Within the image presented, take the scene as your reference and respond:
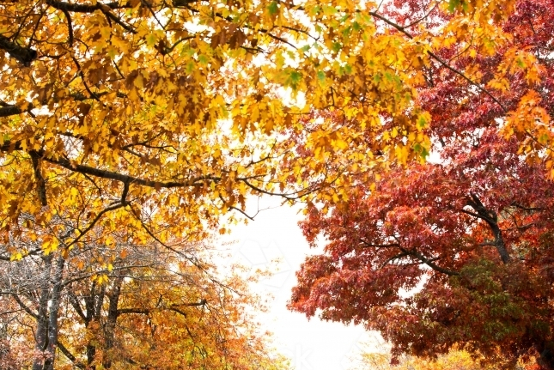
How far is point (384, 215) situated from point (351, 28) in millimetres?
7722

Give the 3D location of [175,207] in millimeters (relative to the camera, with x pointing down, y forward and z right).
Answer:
(257, 8108, -1151)

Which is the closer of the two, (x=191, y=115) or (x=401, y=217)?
(x=191, y=115)

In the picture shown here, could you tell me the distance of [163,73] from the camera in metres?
4.68

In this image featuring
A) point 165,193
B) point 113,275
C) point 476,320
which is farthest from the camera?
point 113,275

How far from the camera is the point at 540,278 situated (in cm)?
1170

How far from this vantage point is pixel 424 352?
1211 centimetres

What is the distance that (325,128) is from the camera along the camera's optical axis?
6.50 metres

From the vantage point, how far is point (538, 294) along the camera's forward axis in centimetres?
1181

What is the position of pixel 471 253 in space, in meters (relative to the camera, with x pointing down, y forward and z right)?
(1.21, 12.19, 3.43)

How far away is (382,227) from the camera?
39.7 ft

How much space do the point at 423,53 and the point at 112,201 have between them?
4.25 m

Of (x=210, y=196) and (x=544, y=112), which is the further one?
(x=210, y=196)

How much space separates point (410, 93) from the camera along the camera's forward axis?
16.8ft

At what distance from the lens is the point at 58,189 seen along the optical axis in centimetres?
674

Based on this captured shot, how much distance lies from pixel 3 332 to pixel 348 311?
567cm

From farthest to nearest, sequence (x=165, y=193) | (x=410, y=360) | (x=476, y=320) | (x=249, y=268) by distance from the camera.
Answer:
(x=410, y=360) → (x=249, y=268) → (x=476, y=320) → (x=165, y=193)

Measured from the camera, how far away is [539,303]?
11.9m

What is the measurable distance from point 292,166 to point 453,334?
17.7ft

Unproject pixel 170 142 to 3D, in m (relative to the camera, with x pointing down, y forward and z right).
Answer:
(-0.41, 6.94, -1.03)

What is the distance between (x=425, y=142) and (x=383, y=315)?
6.47 meters

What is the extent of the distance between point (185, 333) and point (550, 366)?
23.5 feet

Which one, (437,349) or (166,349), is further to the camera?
(166,349)
